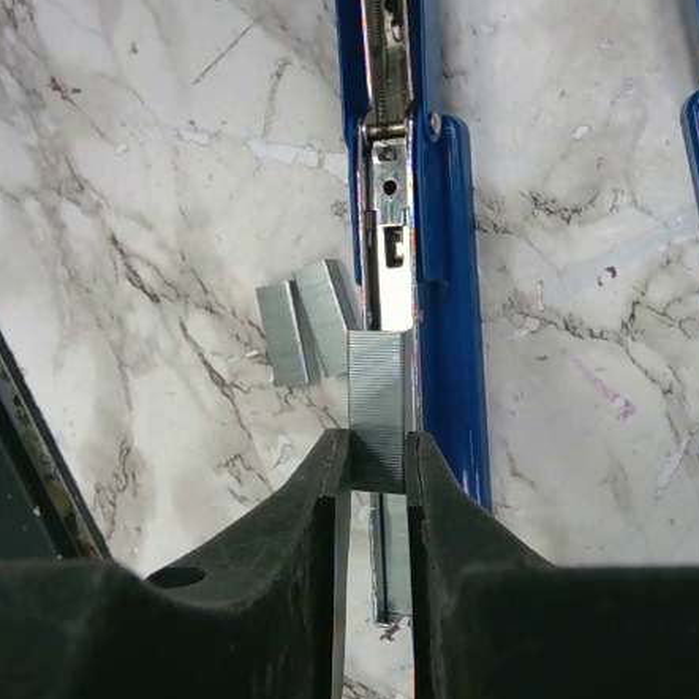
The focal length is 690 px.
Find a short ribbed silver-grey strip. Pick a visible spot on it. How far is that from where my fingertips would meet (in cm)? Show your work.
Where the fingertips would meet: pixel (384, 445), depth ≈ 14.9 cm
Short ribbed silver-grey strip: pixel (277, 298), depth ≈ 21.7 cm
Ahead = object depth − fingertip depth = 21.7 − 14.9 = 6.8 cm
Right of the fingertips ≈ -3.6 cm
Down from the fingertips ≈ -3.8 cm
Total distance = √(ahead² + right² + down²) = √(6.8² + (-3.6)² + (-3.8)²) = 8.6 cm
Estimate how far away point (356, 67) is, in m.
0.182
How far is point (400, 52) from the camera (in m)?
0.179
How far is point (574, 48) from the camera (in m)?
0.187
